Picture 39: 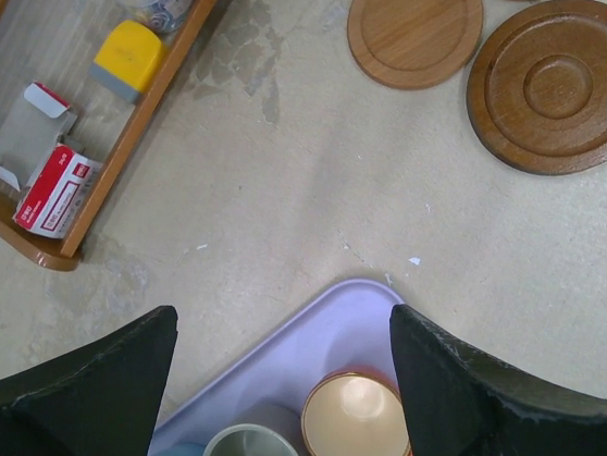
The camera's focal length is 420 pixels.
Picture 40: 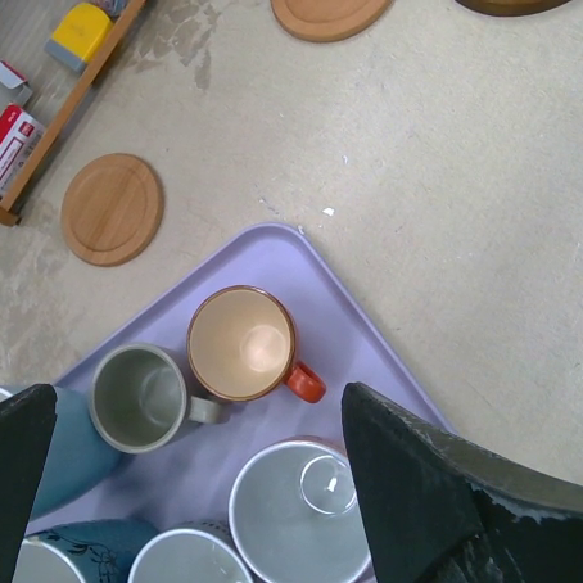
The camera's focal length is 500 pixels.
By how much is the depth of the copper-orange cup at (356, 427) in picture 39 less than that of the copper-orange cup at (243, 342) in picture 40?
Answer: 5.5 centimeters
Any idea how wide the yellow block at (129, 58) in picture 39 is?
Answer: 4.5 centimeters
